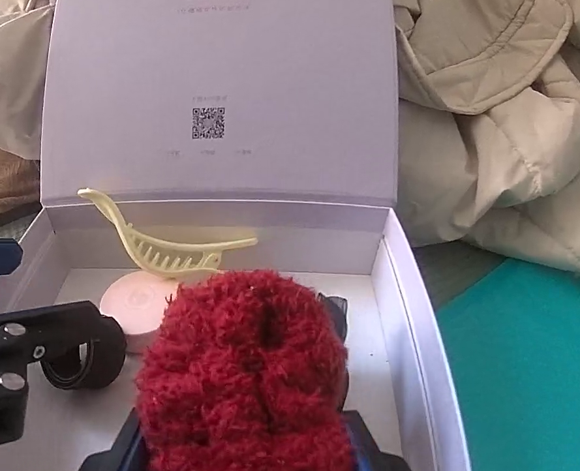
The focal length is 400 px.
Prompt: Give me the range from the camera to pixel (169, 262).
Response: Approximately 23.0 centimeters

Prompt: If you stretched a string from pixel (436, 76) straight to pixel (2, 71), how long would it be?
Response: Approximately 30.7 centimeters

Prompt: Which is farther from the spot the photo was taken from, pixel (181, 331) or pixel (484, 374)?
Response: Pixel (484, 374)

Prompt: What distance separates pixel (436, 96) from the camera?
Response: Approximately 24.5 centimeters

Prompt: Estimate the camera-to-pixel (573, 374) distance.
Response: Approximately 21.8 centimeters

